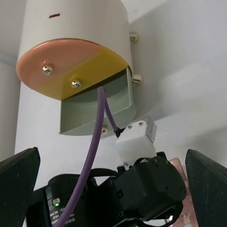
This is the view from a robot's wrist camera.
<question>Which side of the fingers is the box @ (72, 19) on, and how far over?</question>
<answer>8.3 centimetres to the left</answer>
<question>How far into the scene is the box @ (72, 19), counting from the camera?</question>
<answer>46.1 centimetres</answer>
